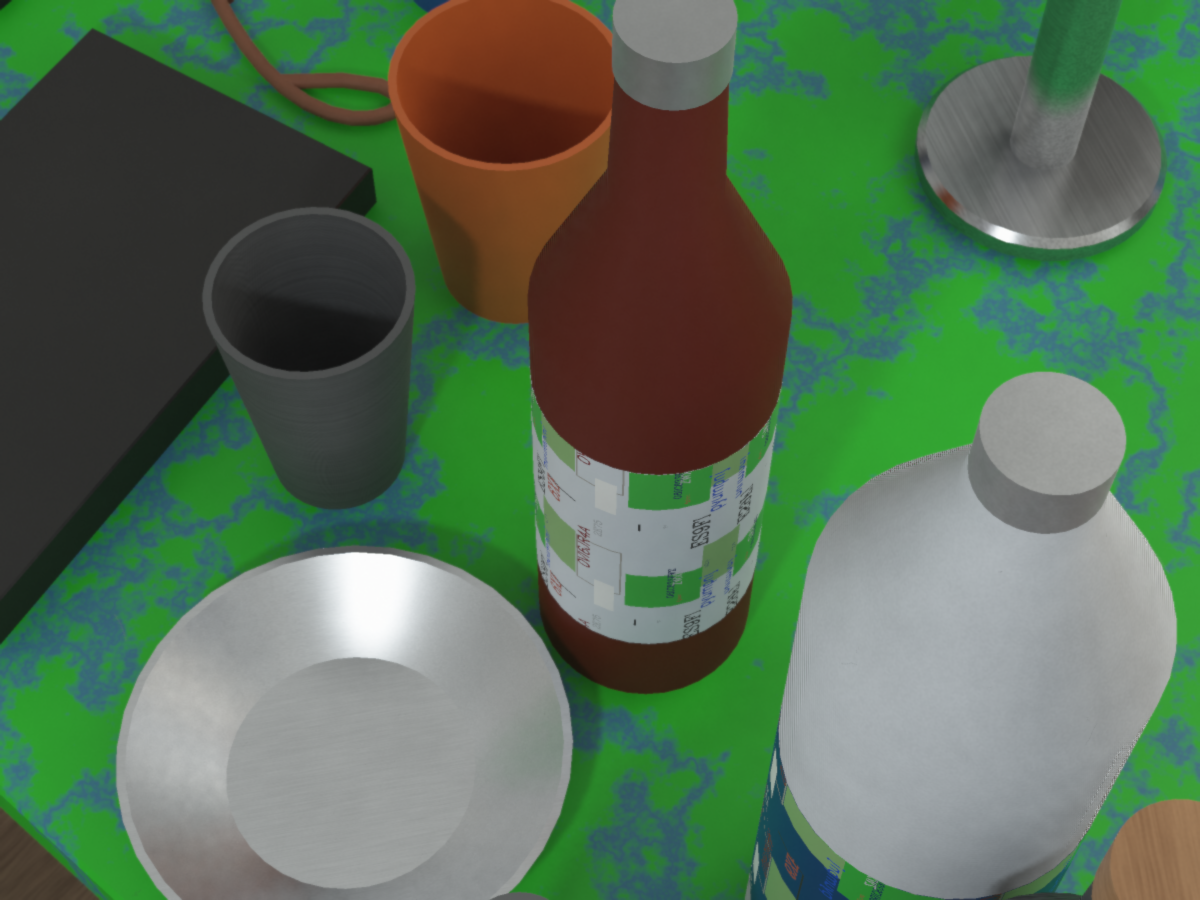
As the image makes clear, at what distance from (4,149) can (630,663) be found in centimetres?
33.5

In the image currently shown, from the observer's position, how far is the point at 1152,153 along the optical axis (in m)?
0.86

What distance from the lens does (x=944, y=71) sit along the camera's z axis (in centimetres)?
89.7

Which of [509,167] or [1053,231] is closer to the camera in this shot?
[509,167]

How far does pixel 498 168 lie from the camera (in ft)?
2.39

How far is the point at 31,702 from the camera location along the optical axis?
741 mm

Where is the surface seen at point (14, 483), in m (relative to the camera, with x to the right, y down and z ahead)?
(-0.211, 0.012, 0.761)

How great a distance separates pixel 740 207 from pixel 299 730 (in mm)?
269

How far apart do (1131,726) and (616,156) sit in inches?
7.50

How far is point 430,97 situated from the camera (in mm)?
787

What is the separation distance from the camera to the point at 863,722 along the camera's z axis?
19.13 inches

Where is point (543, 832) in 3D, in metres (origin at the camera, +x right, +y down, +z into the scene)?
(-0.018, 0.125, 0.691)

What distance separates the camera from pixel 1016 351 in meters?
0.82

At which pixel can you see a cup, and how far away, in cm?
(318, 321), 76.9 cm

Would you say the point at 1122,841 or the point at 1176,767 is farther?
the point at 1176,767

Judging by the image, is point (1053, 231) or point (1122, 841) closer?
point (1122, 841)

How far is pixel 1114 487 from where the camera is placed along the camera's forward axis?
790 mm

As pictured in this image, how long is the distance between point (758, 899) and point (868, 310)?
274 mm
